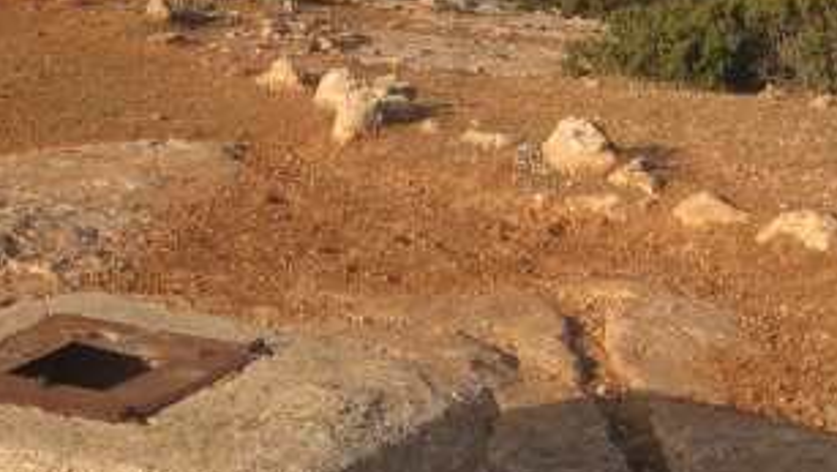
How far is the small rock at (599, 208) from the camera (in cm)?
770.5
